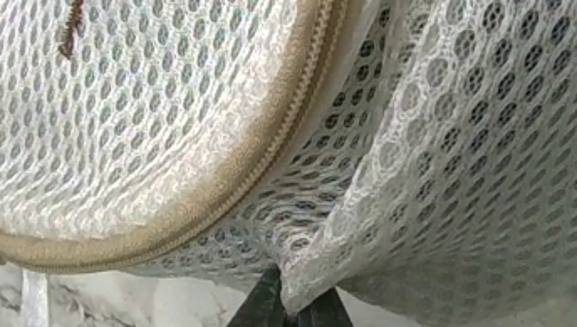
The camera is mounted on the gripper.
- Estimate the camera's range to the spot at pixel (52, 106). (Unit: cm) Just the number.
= 15.1
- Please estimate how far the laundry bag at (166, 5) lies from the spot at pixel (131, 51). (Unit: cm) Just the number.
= 1.2
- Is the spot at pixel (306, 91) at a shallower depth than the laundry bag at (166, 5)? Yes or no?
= yes
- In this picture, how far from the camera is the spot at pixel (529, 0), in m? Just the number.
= 0.094
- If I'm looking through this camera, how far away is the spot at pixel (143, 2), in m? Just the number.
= 0.135
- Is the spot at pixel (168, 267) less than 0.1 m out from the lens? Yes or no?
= no
